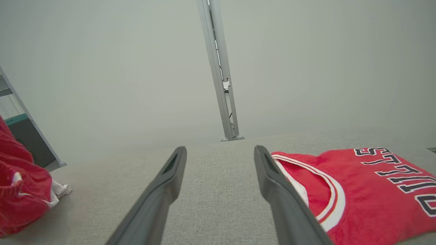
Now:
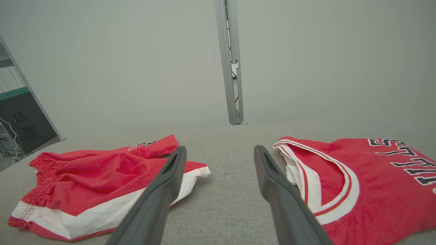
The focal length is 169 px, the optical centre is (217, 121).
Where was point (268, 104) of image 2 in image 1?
[261, 117]
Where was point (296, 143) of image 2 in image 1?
[286, 158]
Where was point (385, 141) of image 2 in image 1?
[371, 149]
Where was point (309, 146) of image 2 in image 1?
[298, 160]
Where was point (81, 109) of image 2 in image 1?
[79, 133]
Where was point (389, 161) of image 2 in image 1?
[373, 171]
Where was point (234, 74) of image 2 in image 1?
[226, 90]
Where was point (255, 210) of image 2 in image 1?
[249, 228]
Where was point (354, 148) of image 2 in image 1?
[341, 159]
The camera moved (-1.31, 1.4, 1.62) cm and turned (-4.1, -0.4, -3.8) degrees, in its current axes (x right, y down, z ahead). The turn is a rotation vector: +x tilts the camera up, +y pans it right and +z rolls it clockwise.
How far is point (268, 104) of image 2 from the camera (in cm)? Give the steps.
Same point in image 1: (261, 117)
Lens distortion: small
Without the rotation = (261, 117) rotated by (4.1, 0.4, 3.8) degrees = (263, 108)
Parallax in x = 263 − 268 = -5 px, too small to triangulate
Depth ≈ 71.3 cm
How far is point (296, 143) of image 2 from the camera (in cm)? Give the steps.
Same point in image 1: (286, 158)
Lens distortion: small
Without the rotation = (286, 158) rotated by (4.1, 0.4, 3.8) degrees = (284, 150)
Parallax in x = 284 − 296 = -12 px
Pixels from centre = 284 − 217 = 67 px
Depth = (focal length × move right − pixels from centre × move ahead) / parallax = (169 × (-1.31) − 67 × 1.62) / (-12) = (-221.39 − 108.54) / (-12) = -329.93 / (-12) = 27.5 cm
